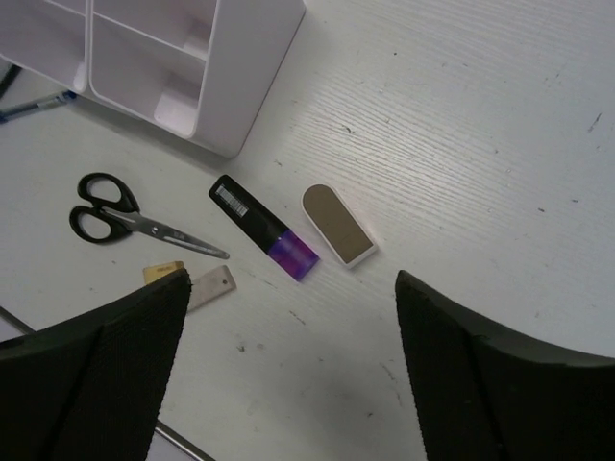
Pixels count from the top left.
| closer to gripper tips (the scissors near column 120, row 215, the purple marker near column 255, row 220) | The purple marker |
| the pen near column 13, row 112 observed depth | 37 cm |
| the pen near column 13, row 112 side-to-side offset | Left 29 cm |
